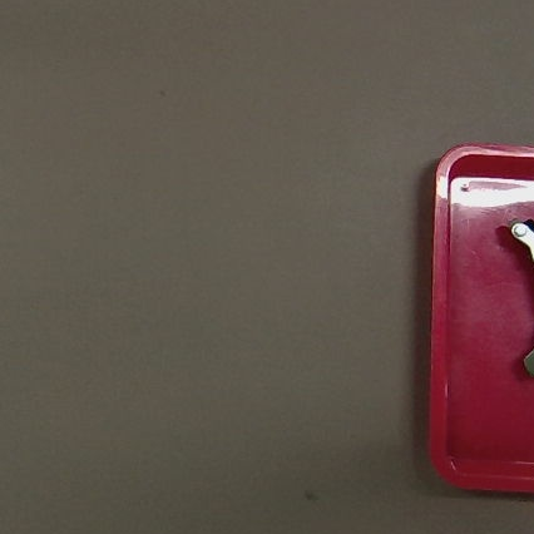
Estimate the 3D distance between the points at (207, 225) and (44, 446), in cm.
27.3
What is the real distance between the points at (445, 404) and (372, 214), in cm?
19.9
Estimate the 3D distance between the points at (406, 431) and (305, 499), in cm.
12.0
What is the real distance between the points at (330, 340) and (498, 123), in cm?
28.4
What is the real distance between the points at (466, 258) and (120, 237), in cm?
34.5
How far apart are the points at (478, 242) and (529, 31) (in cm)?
22.9
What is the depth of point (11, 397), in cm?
84.2
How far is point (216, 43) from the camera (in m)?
0.885
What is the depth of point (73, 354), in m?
0.850
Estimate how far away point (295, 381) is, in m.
0.844
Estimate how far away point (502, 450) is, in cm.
83.8
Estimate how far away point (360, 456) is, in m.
0.842
